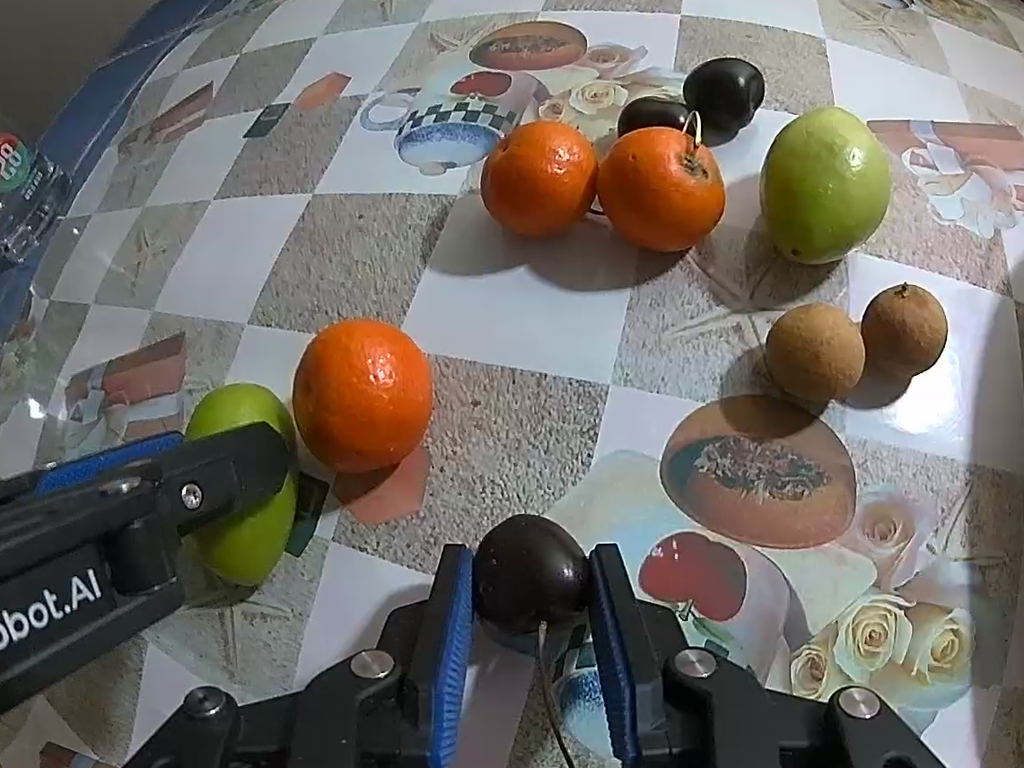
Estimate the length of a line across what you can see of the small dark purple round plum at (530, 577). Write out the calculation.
Physical span ≈ 2.7 cm
Opposite edges: (530, 514), (530, 634)
Apparent span = 634 - 514 = 120 px
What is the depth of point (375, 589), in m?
0.140
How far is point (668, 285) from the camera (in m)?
0.152
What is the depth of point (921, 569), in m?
0.112
